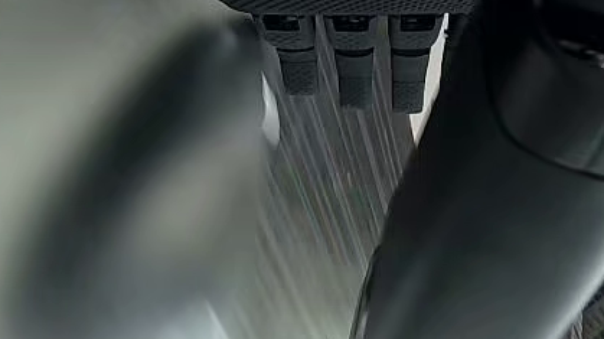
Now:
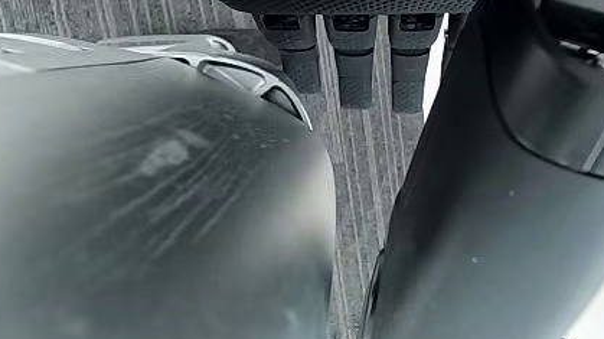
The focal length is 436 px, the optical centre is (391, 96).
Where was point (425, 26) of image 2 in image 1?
on the gripper
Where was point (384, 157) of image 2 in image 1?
hidden
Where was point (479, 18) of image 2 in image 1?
on the gripper
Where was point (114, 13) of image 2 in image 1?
out of view
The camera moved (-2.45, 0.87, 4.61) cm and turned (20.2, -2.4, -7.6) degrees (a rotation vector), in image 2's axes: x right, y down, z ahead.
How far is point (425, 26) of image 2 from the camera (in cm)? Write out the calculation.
Same point in image 1: it moves with the camera, so can't triangulate
Estimated depth ≈ 13.6 cm
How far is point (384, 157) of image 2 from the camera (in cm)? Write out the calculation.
Same point in image 1: hidden, so can't triangulate
Estimated depth ≈ 68.7 cm
